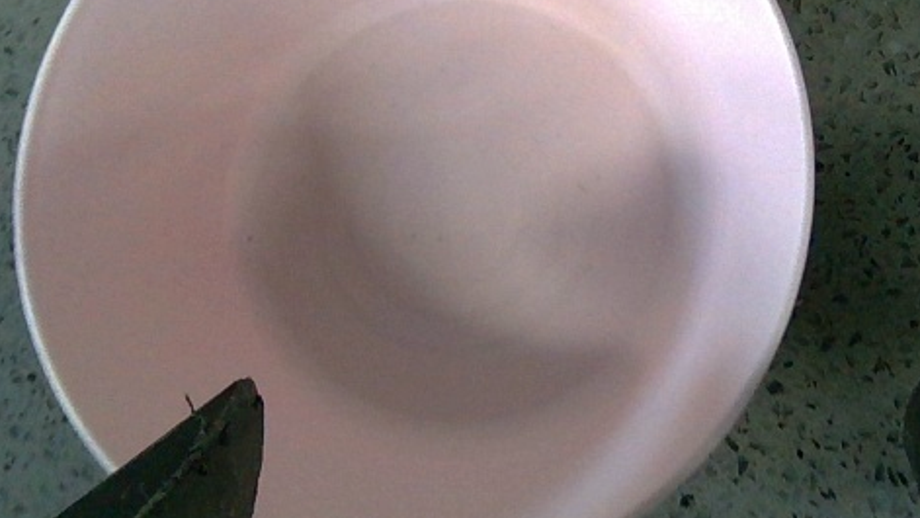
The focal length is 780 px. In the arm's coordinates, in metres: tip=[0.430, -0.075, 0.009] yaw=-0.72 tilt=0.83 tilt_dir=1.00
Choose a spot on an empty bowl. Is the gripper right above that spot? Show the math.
Empty bowl: at (413, 190)
Spot straight below the gripper: (596, 416)
Gap right in the picture ≈ -0.036 m
Gap up in the picture ≈ 0.044 m
Picture right, in the arm's axes = (cos(yaw), sin(yaw)) = (cos(-0.72), sin(-0.72)) = (0.752, -0.659)
Picture up, in the arm's axes = (-sin(yaw), cos(yaw)) = (0.659, 0.752)
Move = gap right * picture right + gap up * picture up = -0.036 * (0.752, -0.659) + 0.044 * (0.659, 0.752) = (0.002, 0.057) m
New position = tip + move = (0.430, -0.075) + (0.002, 0.057) = (0.432, -0.018) m
Distance to move = sqrt(0.002^2 + 0.057^2) = 0.057 m
Lined up (within 0.02 m)? 0.057 >= 0.02, so no
